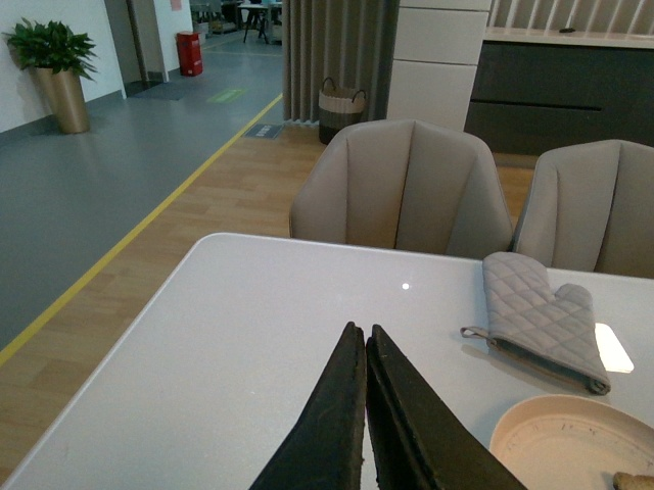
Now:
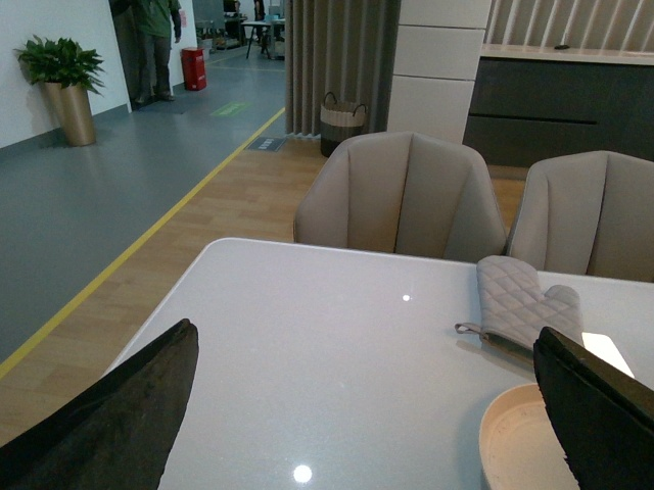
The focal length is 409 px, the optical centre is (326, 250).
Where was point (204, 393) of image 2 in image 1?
[192, 405]
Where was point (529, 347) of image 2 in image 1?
[540, 354]
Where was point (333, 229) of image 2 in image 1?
[331, 222]
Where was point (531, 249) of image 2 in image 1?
[539, 244]
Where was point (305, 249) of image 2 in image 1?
[301, 245]
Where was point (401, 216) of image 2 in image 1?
[402, 209]
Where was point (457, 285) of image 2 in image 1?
[462, 284]
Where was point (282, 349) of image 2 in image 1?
[276, 355]
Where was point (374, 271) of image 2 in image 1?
[374, 268]
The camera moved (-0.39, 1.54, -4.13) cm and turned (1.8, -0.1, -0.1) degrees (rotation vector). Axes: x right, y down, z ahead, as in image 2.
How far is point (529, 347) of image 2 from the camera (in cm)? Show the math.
In image 1: (540, 354)
Lens distortion: small
Corrected for the turn = (540, 354) rotated by (-1.8, 0.1, 0.1) degrees = (543, 368)
Parallax in y = 368 - 347 = 21 px
Pixels from centre = 368 - 250 = 118 px
Depth = (focal length · move down - pixels from centre · move ahead) / parallax = (409 · 1.54 - 118 · (-4.13)) / 21 = (629.86 - (-487.34)) / 21 = 1117.2 / 21 = 53.2 cm
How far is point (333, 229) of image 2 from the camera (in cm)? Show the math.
In image 1: (331, 222)
Lens distortion: small
Corrected for the turn = (331, 222) rotated by (-1.8, 0.1, 0.1) degrees = (332, 235)
Parallax in y = 235 - 229 = 6 px, too small to triangulate
Depth ≈ 90.6 cm
